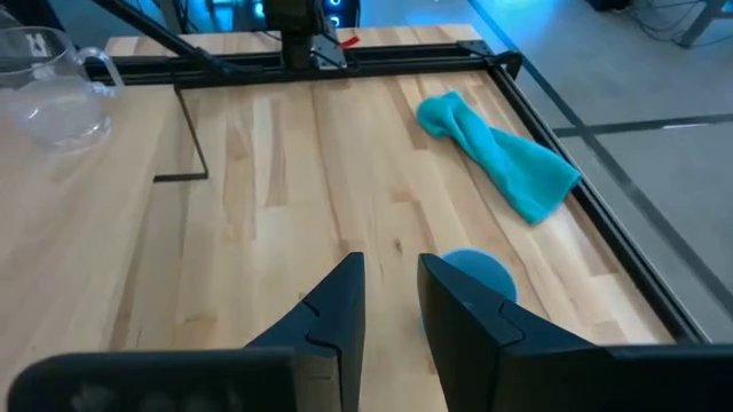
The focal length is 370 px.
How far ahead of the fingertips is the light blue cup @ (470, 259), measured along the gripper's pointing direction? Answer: 22.0 cm
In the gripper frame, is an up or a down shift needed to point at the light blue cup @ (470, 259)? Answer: down
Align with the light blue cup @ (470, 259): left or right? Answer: right
